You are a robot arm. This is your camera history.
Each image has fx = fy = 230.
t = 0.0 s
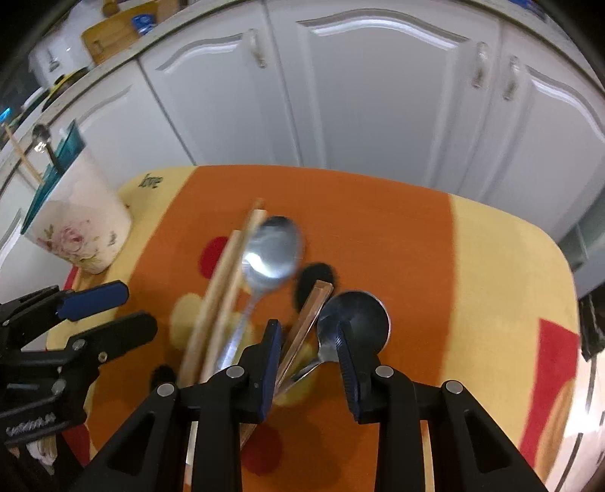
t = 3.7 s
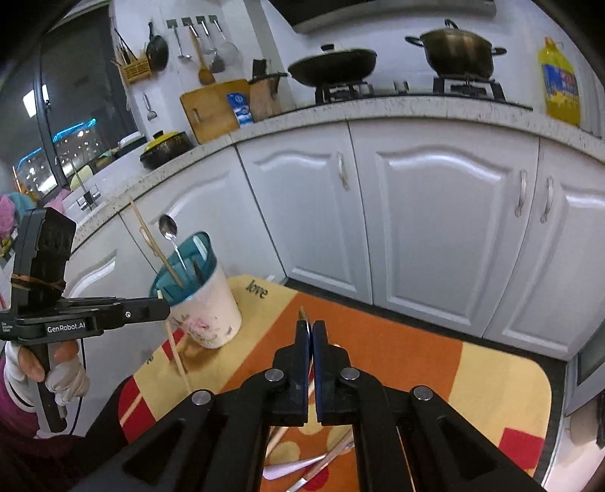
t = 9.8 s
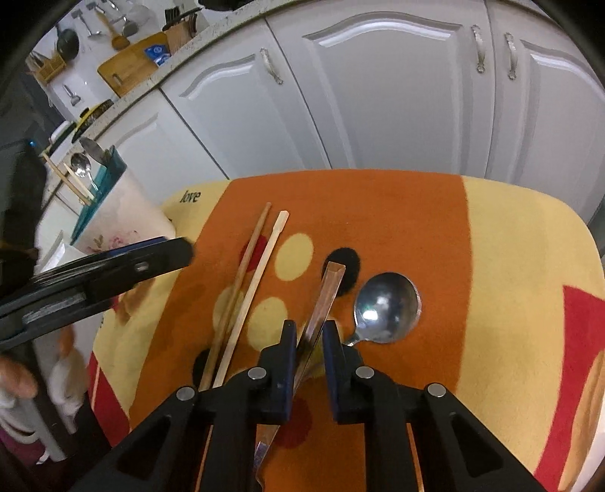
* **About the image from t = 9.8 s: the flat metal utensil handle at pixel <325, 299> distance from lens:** 12.7 cm
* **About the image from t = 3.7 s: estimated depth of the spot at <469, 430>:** 4.4 cm
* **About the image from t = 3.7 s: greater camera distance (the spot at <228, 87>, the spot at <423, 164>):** the spot at <228, 87>
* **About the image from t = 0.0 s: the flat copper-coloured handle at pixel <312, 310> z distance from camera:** 12.8 cm
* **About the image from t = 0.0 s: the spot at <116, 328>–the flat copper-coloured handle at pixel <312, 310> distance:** 10.7 cm
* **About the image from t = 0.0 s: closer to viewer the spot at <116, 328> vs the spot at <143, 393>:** the spot at <116, 328>
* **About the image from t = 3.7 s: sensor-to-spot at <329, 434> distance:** 20.3 cm
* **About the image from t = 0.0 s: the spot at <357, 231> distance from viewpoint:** 15.8 cm
